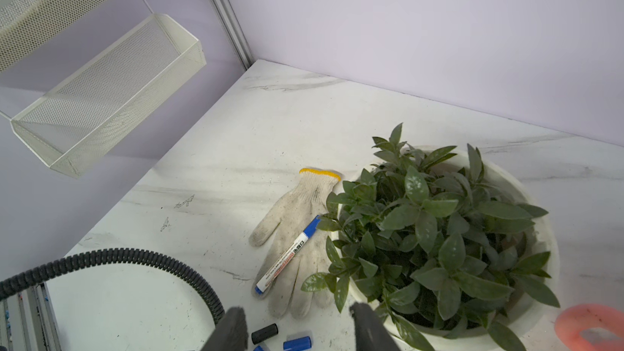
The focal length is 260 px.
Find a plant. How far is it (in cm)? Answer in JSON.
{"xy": [435, 234], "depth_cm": 16.1}
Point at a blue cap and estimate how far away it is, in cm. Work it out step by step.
Location: (301, 344)
Endpoints: (283, 349), (311, 341)
Span in the image = √((311 − 283)² + (349 − 341)²) = 29 px
Real span ≈ 3.6 cm
Distance from the camera = focal length × real span ÷ span in the image = 260 × 3.6 ÷ 29 = 32.3 cm
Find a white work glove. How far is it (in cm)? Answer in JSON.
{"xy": [301, 203], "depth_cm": 42.9}
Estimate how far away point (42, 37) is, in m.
0.364
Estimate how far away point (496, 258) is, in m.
0.179
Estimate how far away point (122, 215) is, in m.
0.568
